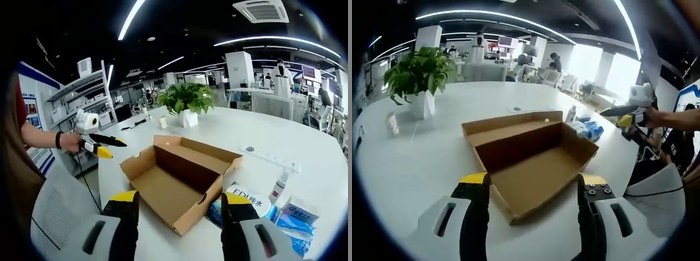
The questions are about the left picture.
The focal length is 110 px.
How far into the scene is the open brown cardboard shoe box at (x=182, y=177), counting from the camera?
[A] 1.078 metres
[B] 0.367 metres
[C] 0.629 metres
B
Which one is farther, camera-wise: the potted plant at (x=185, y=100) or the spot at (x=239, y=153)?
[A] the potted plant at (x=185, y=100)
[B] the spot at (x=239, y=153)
A
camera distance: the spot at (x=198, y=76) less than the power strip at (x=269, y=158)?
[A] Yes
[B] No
B
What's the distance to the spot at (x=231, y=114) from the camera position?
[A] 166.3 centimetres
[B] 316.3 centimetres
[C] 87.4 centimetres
C
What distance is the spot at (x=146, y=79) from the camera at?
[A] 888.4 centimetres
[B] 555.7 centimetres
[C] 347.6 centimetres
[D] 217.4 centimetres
B
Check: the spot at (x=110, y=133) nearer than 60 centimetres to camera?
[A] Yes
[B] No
B
